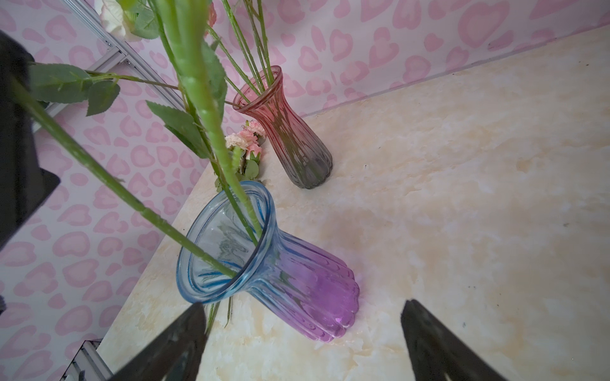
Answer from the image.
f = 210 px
Q1. fingertips to the red-to-grey vase located at x=290, y=132, full move in tool frame pls
Give it in mm.
A1. left by 19, then up by 3, then forward by 328

